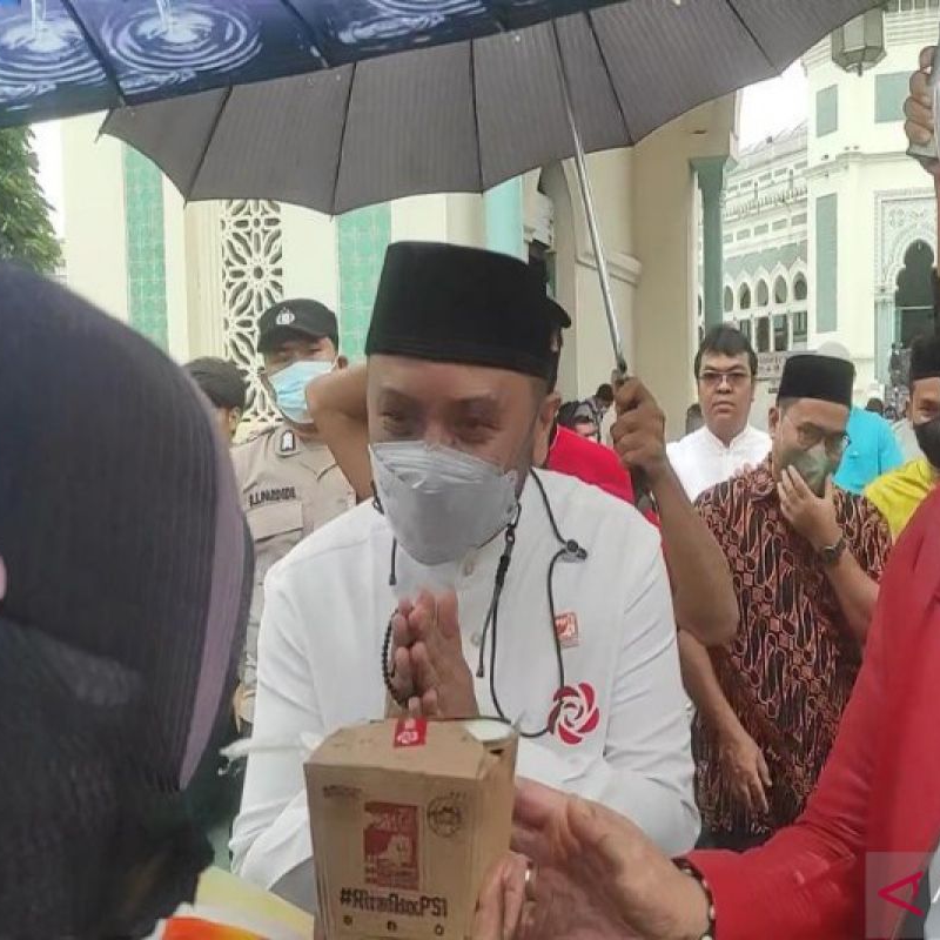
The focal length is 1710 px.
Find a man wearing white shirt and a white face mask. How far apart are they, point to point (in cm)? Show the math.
Man wearing white shirt: at (469, 575), depth ≈ 205.4 cm
White face mask: at (441, 499), depth ≈ 196.1 cm
Difference across the image ≈ 9.5 cm
Depth difference = 205.4 − 196.1 = 9.3 cm
Total distance = √(difference across the image² + depth difference²) = √(9.5² + 9.3²) = 13.3 cm
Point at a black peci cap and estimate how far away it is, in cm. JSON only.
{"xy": [464, 310], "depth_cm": 200.0}
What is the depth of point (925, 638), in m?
1.66
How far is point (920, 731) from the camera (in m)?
1.62
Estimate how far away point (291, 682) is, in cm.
194.1
